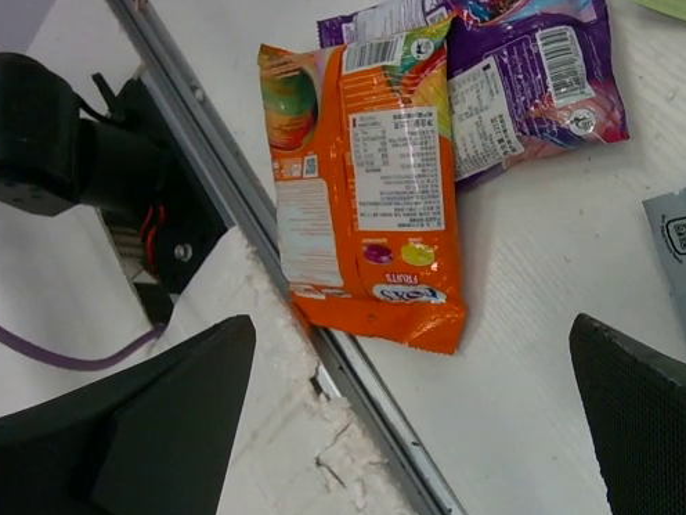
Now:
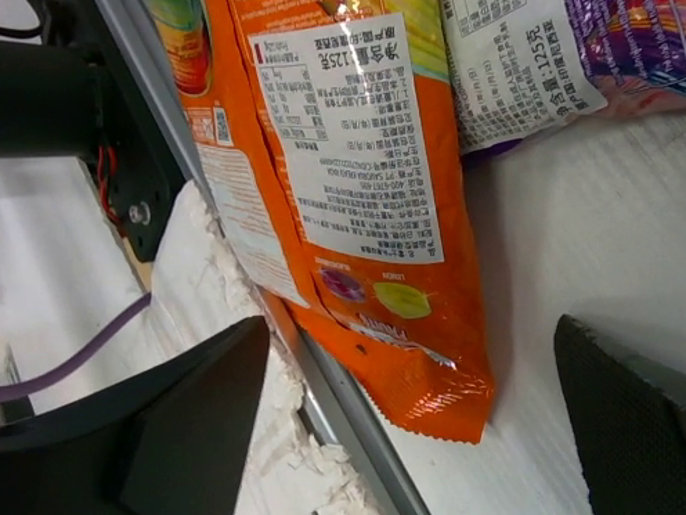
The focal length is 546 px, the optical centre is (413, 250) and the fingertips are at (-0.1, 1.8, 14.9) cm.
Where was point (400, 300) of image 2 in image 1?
[417, 255]
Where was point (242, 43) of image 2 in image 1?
[343, 118]
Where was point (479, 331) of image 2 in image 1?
[458, 277]
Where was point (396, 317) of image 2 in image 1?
[412, 267]
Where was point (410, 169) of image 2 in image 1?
[432, 178]
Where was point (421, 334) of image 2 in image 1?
[426, 277]
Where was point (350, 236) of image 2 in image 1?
[392, 218]
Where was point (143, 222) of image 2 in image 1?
[183, 259]
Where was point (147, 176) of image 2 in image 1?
[195, 225]
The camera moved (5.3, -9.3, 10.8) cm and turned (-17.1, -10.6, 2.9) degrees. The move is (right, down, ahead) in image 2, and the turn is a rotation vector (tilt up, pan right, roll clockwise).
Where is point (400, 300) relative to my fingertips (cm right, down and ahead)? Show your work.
Match in image 1: (417, 255)
Lens distortion: small
With the camera's turn undone = (417, 255) rotated by (17.1, 10.6, -2.9) degrees = (518, 83)
Shift in y = 83 - 300 = -217 px
Pixels from centre = 83 - 250 = -167 px
Depth = (focal length · move down - pixels from centre · move ahead) / shift = (546 · (-9.3) - (-167) · 10.8) / (-217) = (-5077.8 - (-1803.6)) / (-217) = -3274.2 / (-217) = 15.1 cm
Right of the camera = (x - centre x) · depth / focal length = (400 - 413) · 15.1 / 546 = -0.4 cm
Down from the camera = (y - centre y) · depth / focal length = (300 - 250) · 15.1 / 546 = 1.4 cm
Offset = (right, down, depth) - fingertips = (-0.4, 1.4, 15.1) - (-0.1, 1.8, 14.9) = (-0.3, -0.4, 0.2) cm
Is that point where the fingertips would close? yes
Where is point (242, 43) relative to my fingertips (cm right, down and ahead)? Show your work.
Match in image 1: (343, 118)
Lens distortion: small
With the camera's turn undone = (343, 118) rotated by (17.1, 10.6, -2.9) degrees = (431, -71)
Shift in x = 431 - 242 = 189 px
Pixels from centre = 431 - 413 = 18 px
Depth = (focal length · move right - pixels from centre · move ahead) / shift = (546 · 5.3 - 18 · 10.8) / 189 = (2893.8 - 194.4) / 189 = 2699.4 / 189 = 14.3 cm
Right of the camera = (x - centre x) · depth / focal length = (242 - 413) · 14.3 / 546 = -4.5 cm
Down from the camera = (y - centre y) · depth / focal length = (43 - 250) · 14.3 / 546 = -5.4 cm
Offset = (right, down, depth) - fingertips = (-4.5, -5.4, 14.3) - (-0.1, 1.8, 14.9) = (-4.4, -7.2, -0.6) cm
Is that point where the fingertips would close? no
